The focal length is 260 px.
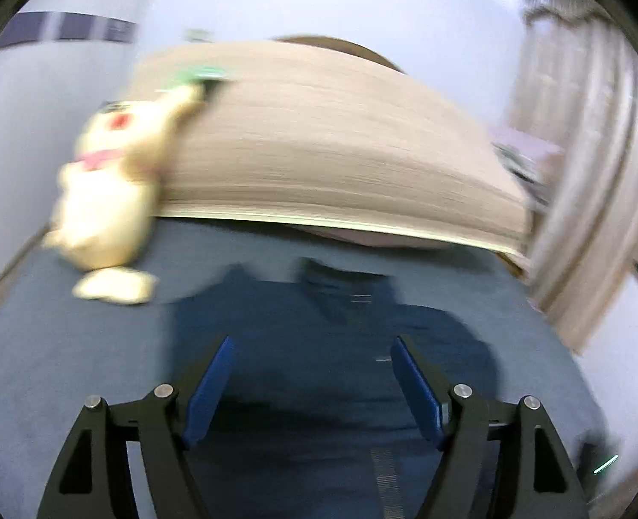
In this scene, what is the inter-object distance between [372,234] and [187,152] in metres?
0.419

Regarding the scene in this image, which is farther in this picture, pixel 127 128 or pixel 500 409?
pixel 127 128

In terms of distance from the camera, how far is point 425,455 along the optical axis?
0.255 m

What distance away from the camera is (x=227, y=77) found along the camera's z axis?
1.257 feet

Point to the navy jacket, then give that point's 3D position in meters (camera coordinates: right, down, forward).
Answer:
[332,361], at (0.019, 0.137, 0.335)

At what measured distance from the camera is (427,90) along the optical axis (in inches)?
19.76

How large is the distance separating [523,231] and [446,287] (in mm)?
302

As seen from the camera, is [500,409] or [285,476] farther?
[285,476]

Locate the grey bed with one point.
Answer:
(55, 361)

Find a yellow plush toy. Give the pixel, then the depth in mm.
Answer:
(106, 190), 257 mm

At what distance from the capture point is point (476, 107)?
137.0 centimetres

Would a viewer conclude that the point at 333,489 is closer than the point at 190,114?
Yes

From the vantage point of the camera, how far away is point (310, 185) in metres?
0.454

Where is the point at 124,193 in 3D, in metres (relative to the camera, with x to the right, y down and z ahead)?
(-0.268, -0.095, 0.284)

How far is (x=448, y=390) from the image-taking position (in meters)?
0.074

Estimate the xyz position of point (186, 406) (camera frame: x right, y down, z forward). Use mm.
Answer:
(-41, 45, 65)

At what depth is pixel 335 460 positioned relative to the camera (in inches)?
9.28

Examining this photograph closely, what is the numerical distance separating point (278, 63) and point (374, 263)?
18.38 inches

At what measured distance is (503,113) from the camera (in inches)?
53.84

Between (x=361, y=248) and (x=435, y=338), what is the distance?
26.8 cm

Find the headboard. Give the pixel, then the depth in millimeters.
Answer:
[332,147], 419 millimeters
